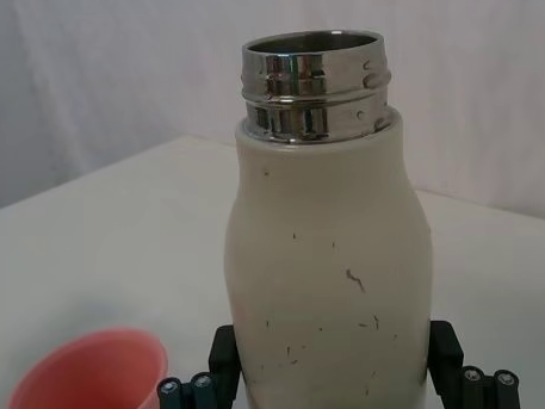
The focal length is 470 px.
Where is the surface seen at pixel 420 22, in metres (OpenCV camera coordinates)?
(0.138, -0.171, 0.421)

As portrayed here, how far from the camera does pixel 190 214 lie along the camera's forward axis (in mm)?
529

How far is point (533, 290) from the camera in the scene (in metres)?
0.346

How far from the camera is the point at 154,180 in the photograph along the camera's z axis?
0.626 meters

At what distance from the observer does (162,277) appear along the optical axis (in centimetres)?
42.8

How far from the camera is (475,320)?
0.328 metres

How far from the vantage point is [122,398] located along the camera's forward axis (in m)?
0.254

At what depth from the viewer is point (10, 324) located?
398 millimetres

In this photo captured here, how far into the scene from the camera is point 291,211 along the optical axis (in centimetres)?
11.8

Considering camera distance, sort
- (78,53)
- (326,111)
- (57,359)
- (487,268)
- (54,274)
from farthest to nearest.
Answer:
(78,53)
(54,274)
(487,268)
(57,359)
(326,111)

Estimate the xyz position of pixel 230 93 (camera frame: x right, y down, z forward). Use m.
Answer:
(-0.055, -0.148, 0.629)

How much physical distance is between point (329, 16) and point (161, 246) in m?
0.292

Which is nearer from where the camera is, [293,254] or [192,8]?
[293,254]

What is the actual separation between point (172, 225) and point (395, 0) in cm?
31.9

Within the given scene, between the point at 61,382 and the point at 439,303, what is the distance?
254mm

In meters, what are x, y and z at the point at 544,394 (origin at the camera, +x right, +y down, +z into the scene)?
(0.161, 0.113, 0.267)

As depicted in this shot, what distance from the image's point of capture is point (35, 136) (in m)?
0.946

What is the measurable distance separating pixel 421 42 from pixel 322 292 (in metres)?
0.378

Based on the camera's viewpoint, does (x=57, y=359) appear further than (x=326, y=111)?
Yes

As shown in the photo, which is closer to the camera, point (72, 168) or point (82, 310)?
point (82, 310)

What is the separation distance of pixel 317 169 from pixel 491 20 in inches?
13.93

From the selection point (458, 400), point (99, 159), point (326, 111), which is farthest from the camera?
point (99, 159)
